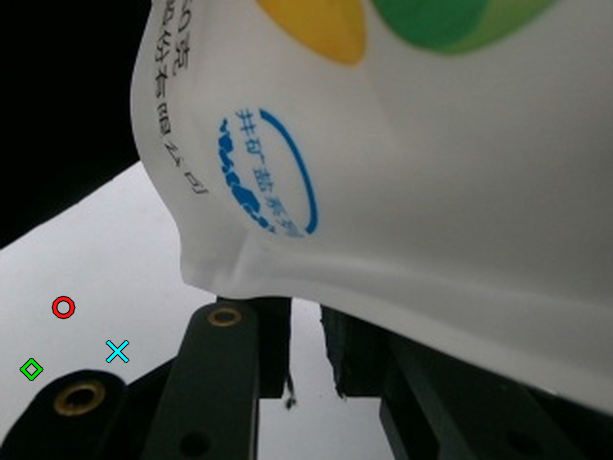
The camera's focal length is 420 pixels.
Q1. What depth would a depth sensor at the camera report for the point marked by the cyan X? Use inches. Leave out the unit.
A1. 7.8

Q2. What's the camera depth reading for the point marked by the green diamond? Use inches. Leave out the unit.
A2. 8.0

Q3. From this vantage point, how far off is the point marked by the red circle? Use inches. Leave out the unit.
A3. 9.3

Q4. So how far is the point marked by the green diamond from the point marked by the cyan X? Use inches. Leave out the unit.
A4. 2.0

